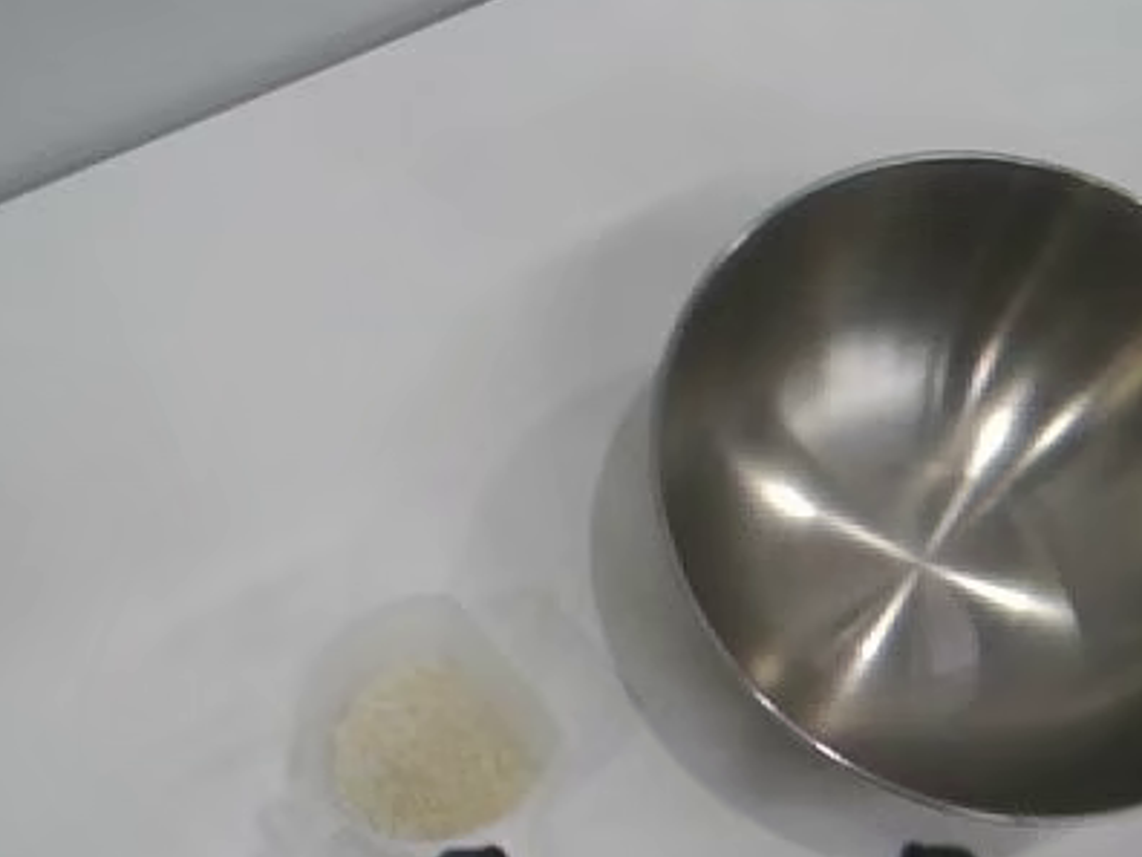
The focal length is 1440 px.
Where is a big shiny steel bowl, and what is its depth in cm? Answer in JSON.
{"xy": [1010, 503], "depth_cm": 50.7}
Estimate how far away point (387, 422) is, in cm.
48.6
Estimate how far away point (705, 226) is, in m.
0.532
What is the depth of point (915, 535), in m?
0.501
